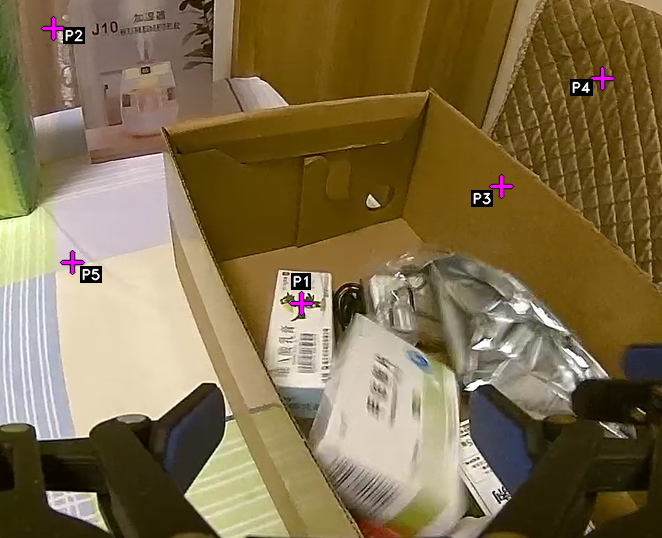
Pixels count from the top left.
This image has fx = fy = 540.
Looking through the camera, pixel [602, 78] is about 65.8 cm away.
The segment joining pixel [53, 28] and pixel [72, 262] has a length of 108.3 cm.
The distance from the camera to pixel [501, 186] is 35.7 cm.
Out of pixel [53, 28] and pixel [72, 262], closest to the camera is pixel [72, 262].
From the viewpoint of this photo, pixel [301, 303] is 34.7 cm away.
